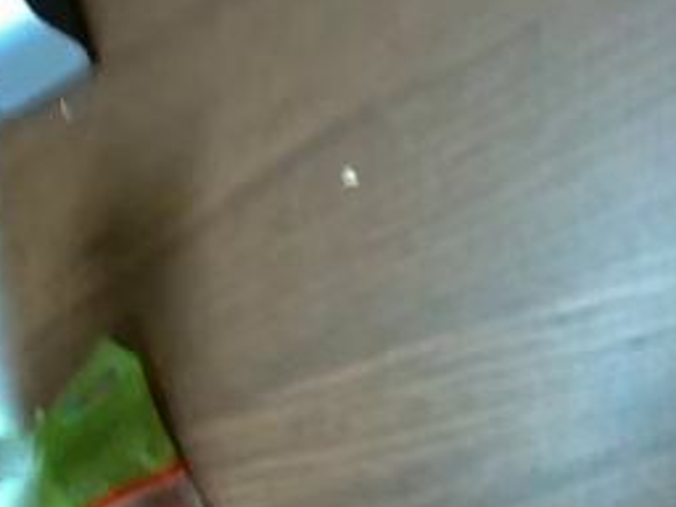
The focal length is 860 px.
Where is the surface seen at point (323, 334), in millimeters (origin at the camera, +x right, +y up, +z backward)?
(-7, -41, -430)

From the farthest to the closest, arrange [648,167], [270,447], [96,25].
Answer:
[96,25], [270,447], [648,167]

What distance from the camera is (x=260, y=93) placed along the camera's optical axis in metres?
0.457

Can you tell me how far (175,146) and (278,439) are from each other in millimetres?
170

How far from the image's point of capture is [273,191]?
449mm

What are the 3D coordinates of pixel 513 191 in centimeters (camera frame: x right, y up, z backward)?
(8.0, 2.8, -39.3)

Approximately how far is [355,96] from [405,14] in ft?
0.150

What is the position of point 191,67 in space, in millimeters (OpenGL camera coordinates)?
(-80, 101, -477)

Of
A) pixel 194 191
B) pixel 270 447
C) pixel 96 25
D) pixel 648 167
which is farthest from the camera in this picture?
pixel 96 25

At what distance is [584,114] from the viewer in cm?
38.2

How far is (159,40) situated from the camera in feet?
1.602

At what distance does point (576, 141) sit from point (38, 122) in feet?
1.053

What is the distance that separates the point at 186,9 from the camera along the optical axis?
1.580 feet

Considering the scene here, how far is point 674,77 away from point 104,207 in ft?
1.019

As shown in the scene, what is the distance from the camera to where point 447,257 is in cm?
40.5

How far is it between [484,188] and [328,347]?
0.110 m

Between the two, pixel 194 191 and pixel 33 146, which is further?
pixel 33 146

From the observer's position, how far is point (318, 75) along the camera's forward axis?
1.452 feet

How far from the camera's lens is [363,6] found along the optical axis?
17.09 inches

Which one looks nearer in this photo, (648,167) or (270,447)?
(648,167)

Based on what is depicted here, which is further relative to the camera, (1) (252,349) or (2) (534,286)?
(1) (252,349)

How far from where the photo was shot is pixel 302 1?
0.450 m

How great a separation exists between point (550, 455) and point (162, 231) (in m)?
0.241
